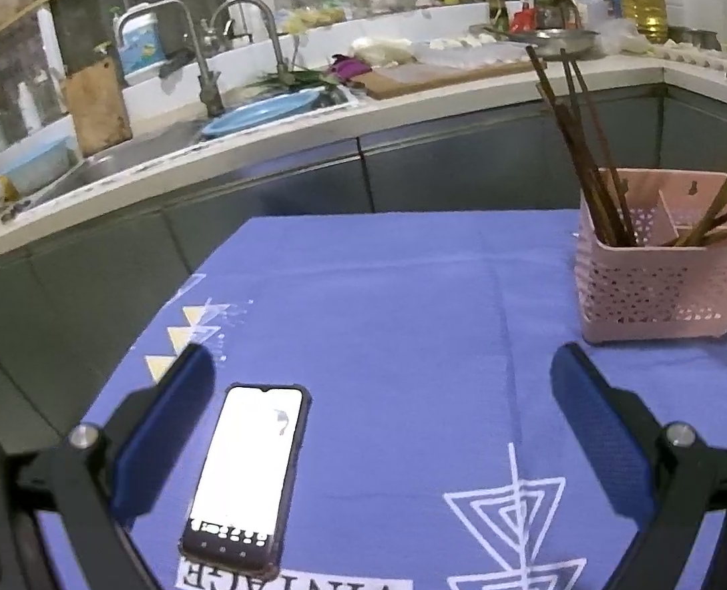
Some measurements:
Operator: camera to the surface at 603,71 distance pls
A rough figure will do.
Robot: 0.67 m
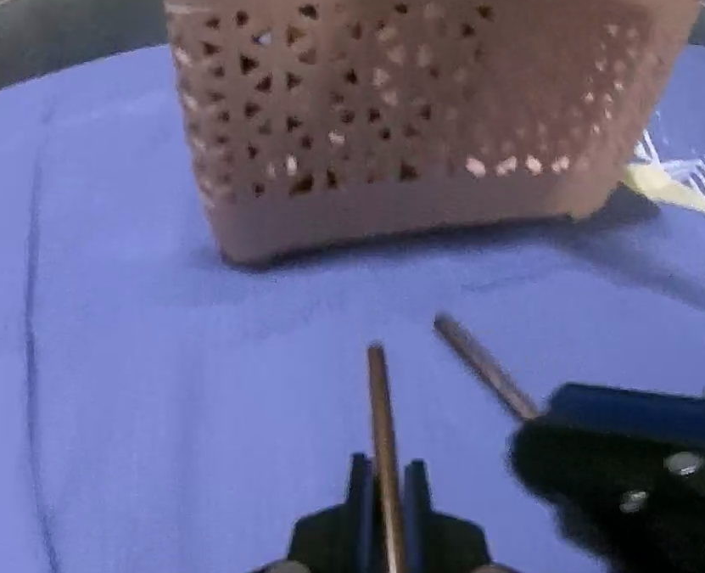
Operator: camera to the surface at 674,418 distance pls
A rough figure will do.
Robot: 0.10 m
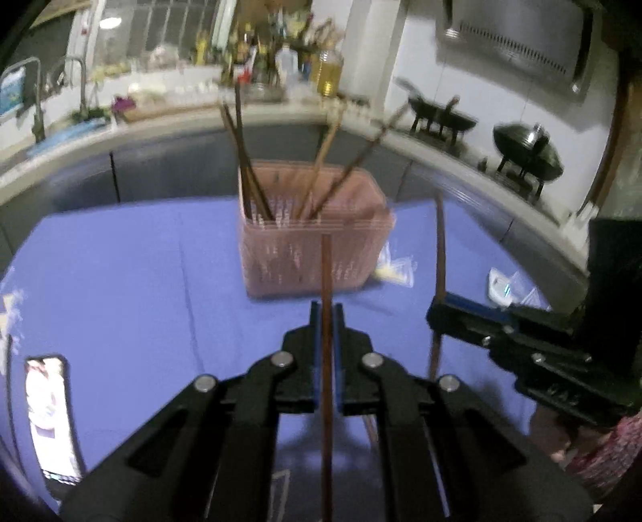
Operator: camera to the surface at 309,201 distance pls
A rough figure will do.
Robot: 0.30 m
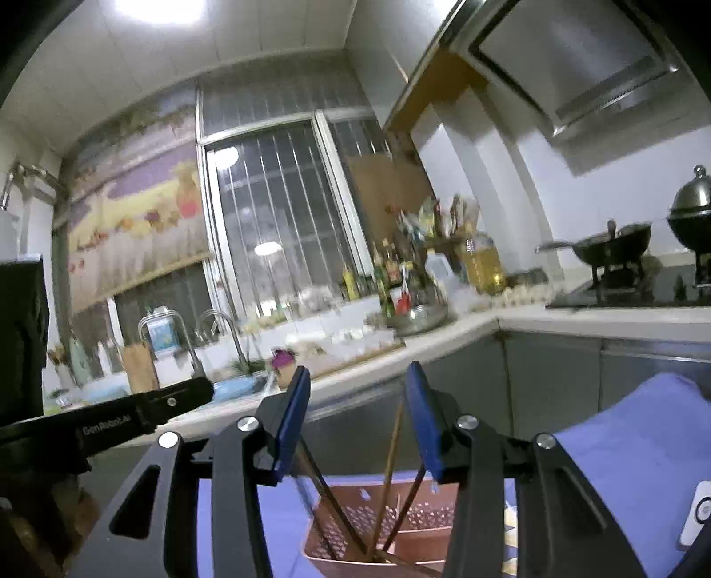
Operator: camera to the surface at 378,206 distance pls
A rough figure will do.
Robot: 1.37 m
